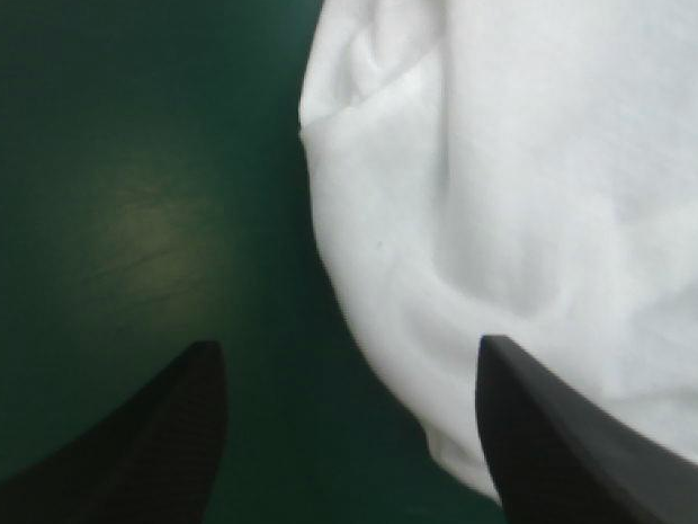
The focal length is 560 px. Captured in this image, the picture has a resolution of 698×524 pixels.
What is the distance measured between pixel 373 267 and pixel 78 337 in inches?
3.67

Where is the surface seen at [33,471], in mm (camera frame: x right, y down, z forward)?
(-41, 27, 74)

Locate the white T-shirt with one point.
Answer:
(529, 157)

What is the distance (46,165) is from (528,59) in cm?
13.7

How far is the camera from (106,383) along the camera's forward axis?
177mm

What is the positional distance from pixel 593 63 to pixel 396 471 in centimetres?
13.5

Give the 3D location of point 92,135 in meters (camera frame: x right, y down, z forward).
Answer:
(-0.072, -0.036, 0.156)

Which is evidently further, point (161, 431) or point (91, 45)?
point (91, 45)

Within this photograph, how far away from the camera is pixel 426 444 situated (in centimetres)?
18.1

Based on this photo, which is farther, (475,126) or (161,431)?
(475,126)

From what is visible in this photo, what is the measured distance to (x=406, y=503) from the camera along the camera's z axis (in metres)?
0.187

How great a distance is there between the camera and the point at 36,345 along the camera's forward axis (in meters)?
0.173

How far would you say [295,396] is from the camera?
0.177 meters

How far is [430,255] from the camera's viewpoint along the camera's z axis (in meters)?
0.163

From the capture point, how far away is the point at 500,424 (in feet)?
0.345

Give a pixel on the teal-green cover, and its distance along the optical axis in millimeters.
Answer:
(125,214), 162 millimeters

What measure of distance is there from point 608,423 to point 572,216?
3.45 inches

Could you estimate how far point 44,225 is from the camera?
0.163 metres
